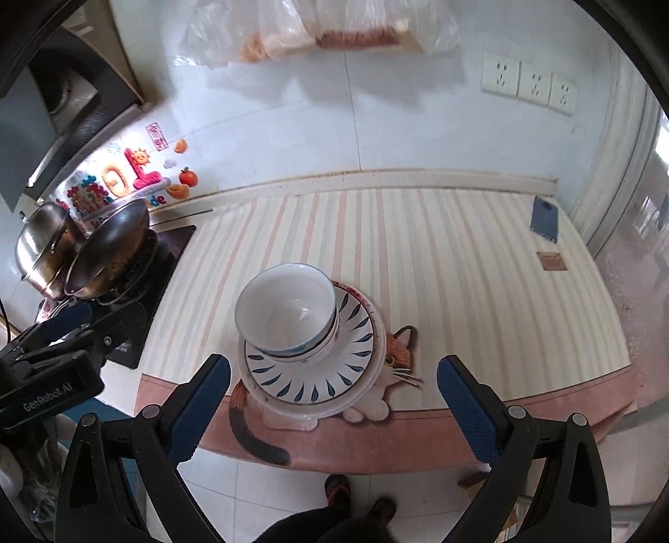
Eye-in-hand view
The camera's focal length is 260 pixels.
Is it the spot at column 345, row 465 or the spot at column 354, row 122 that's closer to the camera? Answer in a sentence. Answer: The nearer one is the spot at column 345, row 465.
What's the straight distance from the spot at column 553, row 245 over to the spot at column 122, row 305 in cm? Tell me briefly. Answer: ~99.7 centimeters
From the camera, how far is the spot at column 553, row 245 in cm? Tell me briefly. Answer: Roughly 41.7 centimeters from the viewpoint.
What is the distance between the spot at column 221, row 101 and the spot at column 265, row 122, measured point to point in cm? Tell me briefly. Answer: roughly 11.3 centimeters
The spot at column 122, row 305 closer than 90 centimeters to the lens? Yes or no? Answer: yes
